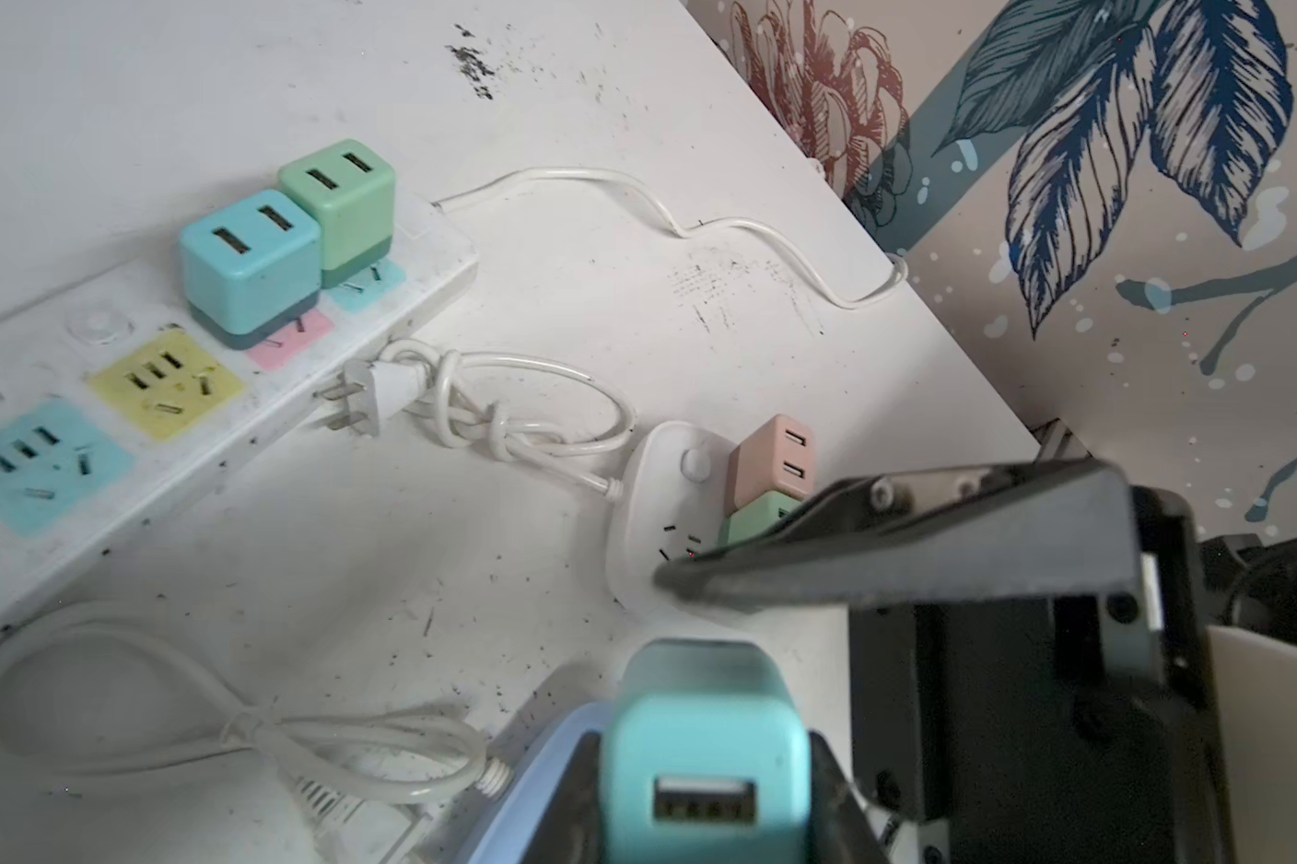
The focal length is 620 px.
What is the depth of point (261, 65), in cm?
34.7
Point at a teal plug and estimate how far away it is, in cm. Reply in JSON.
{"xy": [704, 783], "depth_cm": 7.4}
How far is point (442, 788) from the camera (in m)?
0.208
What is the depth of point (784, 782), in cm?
7.4
